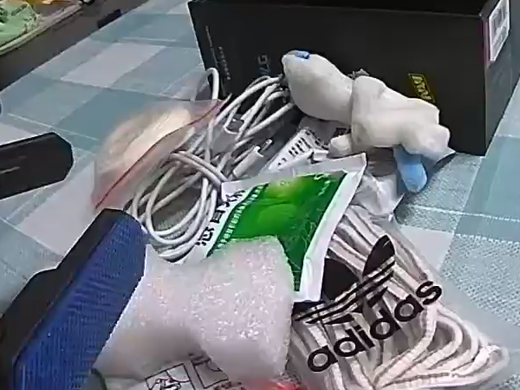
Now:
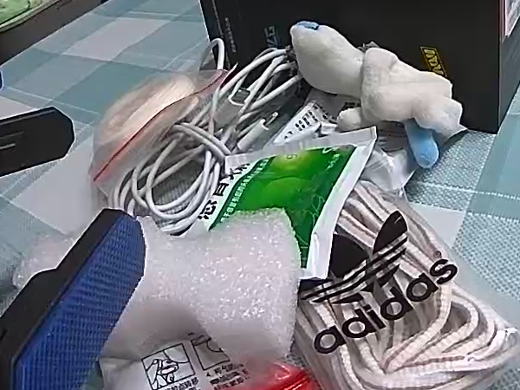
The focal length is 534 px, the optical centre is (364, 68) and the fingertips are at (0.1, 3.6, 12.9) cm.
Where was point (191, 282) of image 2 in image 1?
[190, 306]
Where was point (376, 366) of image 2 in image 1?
[366, 382]
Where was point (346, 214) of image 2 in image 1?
[337, 239]
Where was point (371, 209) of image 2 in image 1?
[361, 233]
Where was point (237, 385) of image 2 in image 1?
out of view
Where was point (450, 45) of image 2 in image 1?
[437, 71]
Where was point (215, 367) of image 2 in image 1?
[215, 385]
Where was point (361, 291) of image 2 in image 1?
[352, 312]
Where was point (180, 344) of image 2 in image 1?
[181, 364]
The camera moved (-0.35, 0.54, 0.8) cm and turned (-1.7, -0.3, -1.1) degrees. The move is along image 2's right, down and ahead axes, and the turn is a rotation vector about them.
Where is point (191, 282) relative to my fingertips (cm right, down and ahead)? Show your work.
Match in image 1: (190, 306)
Lens distortion: too large to triangulate
Estimated depth ≈ 12.5 cm
Right of the camera ≈ -4.5 cm
Down from the camera ≈ 5.5 cm
From the fingertips = (right, down, depth) − fingertips = (-4.5, 5.5, 12.5) − (0.1, 3.6, 12.9) = (-4.6, 1.9, -0.4) cm
Would the fingertips close on that exact spot? maybe
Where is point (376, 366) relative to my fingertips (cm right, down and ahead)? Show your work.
Match in image 1: (366, 382)
Lens distortion: too large to triangulate
Estimated depth ≈ 12.4 cm
Right of the camera ≈ 0.3 cm
Down from the camera ≈ 7.8 cm
From the fingertips = (right, down, depth) − fingertips = (0.3, 7.8, 12.4) − (0.1, 3.6, 12.9) = (0.2, 4.2, -0.5) cm
Would the fingertips close on that exact spot? no
